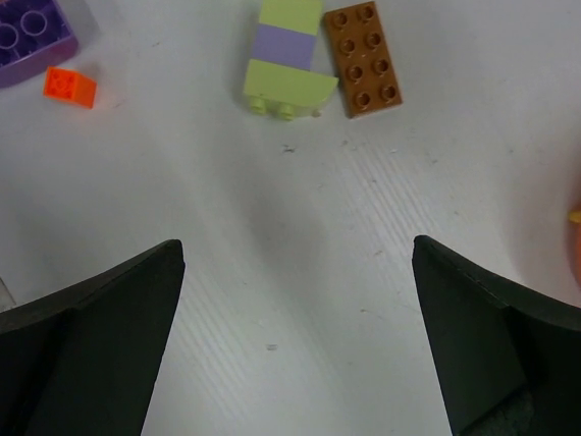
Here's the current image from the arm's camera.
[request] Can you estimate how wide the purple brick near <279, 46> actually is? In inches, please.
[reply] 0.7 in
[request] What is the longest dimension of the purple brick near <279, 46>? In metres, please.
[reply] 0.031 m
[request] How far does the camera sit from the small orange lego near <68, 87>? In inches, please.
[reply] 8.4 in
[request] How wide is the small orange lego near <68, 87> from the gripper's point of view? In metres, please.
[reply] 0.017 m
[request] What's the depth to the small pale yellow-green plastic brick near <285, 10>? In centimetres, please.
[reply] 21.1 cm
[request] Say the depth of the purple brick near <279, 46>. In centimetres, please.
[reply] 21.1 cm
